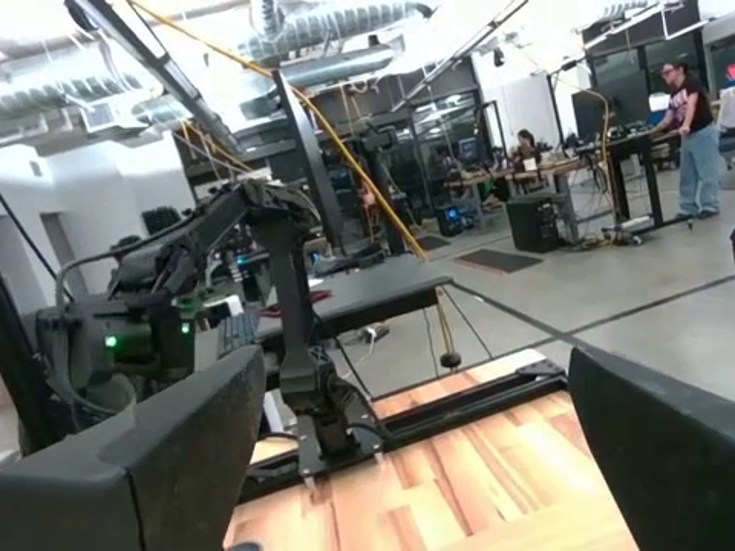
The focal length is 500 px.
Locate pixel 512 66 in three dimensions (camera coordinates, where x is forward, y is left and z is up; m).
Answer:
(5.128, -1.508, 2.173)

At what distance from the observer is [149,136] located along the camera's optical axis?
16.045 ft

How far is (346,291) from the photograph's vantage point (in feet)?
4.12

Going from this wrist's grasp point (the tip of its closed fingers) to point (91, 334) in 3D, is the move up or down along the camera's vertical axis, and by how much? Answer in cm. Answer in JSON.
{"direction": "down", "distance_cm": 3.2}

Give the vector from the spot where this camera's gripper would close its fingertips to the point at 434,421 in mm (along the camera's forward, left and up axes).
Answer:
(659, -91, -208)

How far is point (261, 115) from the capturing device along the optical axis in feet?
16.86

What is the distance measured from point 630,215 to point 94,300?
5033mm

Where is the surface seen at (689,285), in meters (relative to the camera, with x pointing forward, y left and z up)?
(3.182, -2.112, -0.066)

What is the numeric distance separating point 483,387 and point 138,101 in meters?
4.88

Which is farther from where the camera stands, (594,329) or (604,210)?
(604,210)

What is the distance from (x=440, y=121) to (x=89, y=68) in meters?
3.27

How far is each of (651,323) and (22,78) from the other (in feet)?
16.03

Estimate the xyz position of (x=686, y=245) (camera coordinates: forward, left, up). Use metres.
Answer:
(4.008, -2.632, 0.245)

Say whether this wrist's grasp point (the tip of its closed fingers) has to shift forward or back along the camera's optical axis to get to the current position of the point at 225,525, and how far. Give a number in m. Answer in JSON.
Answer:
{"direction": "back", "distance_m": 0.022}

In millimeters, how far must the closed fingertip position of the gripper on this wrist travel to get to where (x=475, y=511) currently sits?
532

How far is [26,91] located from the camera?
399.6 centimetres

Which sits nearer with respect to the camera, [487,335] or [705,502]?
[705,502]

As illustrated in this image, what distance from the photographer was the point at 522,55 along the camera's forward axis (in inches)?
200.74

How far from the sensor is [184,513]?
7.1cm

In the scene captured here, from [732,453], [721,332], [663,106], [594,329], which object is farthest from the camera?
[663,106]

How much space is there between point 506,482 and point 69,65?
468.8 centimetres

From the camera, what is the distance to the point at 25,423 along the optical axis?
65.5cm

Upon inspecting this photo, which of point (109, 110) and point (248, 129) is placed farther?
point (248, 129)

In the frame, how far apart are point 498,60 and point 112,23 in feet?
11.70

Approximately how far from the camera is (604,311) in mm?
3165

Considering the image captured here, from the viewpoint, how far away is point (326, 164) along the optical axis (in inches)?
51.25

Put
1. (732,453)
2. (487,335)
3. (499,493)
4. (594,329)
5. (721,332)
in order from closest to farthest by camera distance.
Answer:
(732,453)
(499,493)
(721,332)
(594,329)
(487,335)
